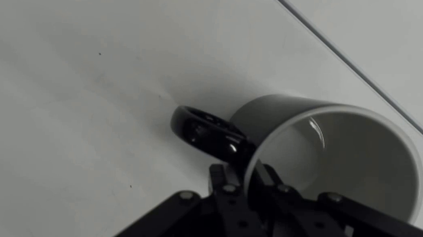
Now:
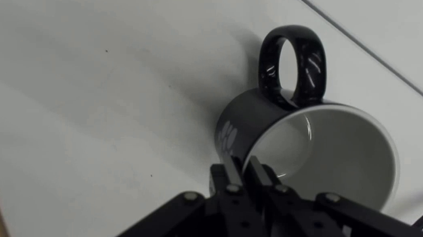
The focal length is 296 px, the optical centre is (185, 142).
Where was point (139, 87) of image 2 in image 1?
[130, 93]
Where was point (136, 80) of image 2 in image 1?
[127, 86]
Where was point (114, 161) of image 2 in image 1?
[95, 166]
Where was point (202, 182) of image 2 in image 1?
hidden
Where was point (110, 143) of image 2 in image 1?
[94, 147]
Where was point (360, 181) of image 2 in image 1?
hidden
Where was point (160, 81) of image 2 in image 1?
[152, 90]
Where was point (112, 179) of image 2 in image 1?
[91, 184]
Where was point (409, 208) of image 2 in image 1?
out of view
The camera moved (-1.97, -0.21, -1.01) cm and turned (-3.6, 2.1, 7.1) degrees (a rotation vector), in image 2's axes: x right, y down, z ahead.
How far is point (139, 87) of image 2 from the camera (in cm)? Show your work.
Match in image 1: (130, 93)
Lens distortion: small
Corrected for the turn = (130, 93) rotated by (3.6, -2.1, -7.1) degrees = (111, 81)
Shift in x = 111 - 139 = -28 px
Pixels from centre = 111 - 185 = -74 px
Depth = (focal length × move right - pixels from centre × move ahead) / shift = (296 × (-1.97) - (-74) × (-1.01)) / (-28) = (-583.12 - 74.74) / (-28) = -657.86 / (-28) = 23.5 cm
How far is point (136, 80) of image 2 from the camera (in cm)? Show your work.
Match in image 1: (127, 86)
Lens distortion: small
Corrected for the turn = (127, 86) rotated by (3.6, -2.1, -7.1) degrees = (107, 74)
Shift in x = 107 - 136 = -29 px
Pixels from centre = 107 - 185 = -78 px
Depth = (focal length × move right - pixels from centre × move ahead) / shift = (296 × (-1.97) - (-78) × (-1.01)) / (-29) = (-583.12 - 78.78) / (-29) = -661.9 / (-29) = 22.8 cm
